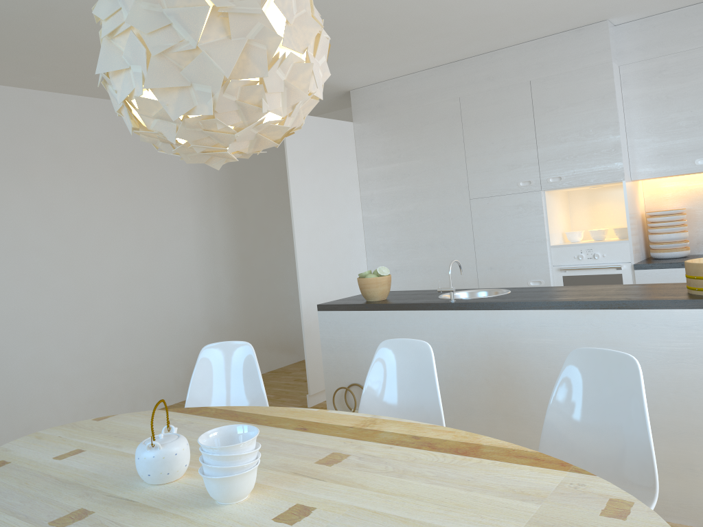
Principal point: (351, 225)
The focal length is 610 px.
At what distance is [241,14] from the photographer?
1.42m

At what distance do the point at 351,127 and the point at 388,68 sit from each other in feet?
2.60

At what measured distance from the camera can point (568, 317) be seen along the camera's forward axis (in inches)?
110

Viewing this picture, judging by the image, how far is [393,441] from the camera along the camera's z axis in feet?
5.94

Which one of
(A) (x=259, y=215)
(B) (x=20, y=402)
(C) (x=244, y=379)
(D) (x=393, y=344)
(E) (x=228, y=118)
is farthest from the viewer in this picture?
(A) (x=259, y=215)

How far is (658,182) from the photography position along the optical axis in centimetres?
471

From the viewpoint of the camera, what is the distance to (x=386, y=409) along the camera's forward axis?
2.51 m

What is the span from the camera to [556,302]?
2.83 m

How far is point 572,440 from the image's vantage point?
2.02 metres

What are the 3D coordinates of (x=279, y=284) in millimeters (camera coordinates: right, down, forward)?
(-786, 649, 6656)

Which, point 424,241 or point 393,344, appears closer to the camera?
point 393,344

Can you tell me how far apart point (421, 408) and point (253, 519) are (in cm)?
115

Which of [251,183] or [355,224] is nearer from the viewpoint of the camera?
[355,224]

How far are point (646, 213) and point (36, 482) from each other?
14.2ft

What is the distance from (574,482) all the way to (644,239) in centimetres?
371

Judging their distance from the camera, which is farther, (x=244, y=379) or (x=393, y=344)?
(x=244, y=379)

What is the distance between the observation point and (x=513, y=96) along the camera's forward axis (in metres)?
4.77

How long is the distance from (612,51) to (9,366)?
4.88m

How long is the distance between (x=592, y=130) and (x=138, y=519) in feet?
13.1

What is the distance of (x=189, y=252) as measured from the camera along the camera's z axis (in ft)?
18.8

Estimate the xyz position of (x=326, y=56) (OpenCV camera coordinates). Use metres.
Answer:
(-0.07, -0.48, 1.73)

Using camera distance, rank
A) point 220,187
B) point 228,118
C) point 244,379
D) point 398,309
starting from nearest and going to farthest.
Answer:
point 228,118, point 244,379, point 398,309, point 220,187

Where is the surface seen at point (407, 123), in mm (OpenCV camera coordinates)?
(492, -892, 5345)
